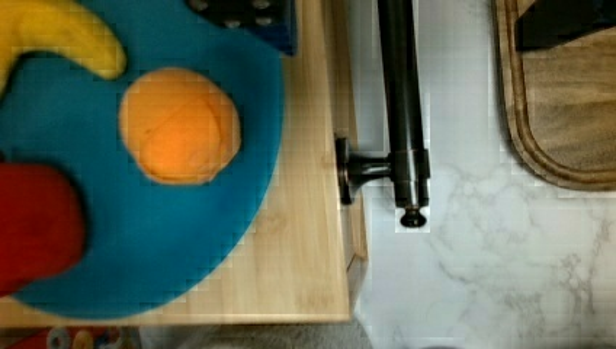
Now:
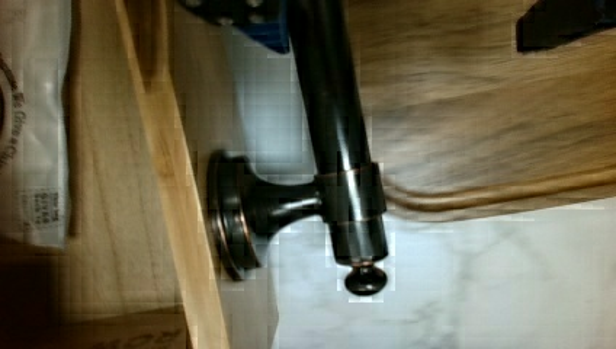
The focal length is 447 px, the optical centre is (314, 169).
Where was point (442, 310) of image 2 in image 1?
[581, 260]
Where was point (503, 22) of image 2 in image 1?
out of view
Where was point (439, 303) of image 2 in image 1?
[579, 255]
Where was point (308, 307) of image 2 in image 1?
[476, 249]
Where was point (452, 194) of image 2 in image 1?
[598, 171]
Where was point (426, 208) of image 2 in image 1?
[577, 181]
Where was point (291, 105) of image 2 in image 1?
[476, 102]
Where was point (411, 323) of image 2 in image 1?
[556, 268]
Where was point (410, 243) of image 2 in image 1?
[560, 208]
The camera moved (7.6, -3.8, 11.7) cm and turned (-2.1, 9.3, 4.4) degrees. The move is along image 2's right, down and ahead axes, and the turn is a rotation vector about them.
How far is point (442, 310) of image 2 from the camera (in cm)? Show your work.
Same point in image 1: (581, 260)
Lens distortion: small
Without the rotation = (581, 260) rotated by (2.1, -9.3, -4.4) degrees = (494, 220)
Shift in y = 220 - 310 = -90 px
Pixels from centre = 220 - 169 = 51 px
Depth = (focal length · move down - pixels from centre · move ahead) / shift = (447 · (-3.8) - 51 · 11.7) / (-90) = (-1698.6 - 596.7) / (-90) = -2295.3 / (-90) = 25.5 cm
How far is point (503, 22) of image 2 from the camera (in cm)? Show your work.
Same point in image 1: out of view, so can't triangulate
Estimated depth ≈ 22.6 cm
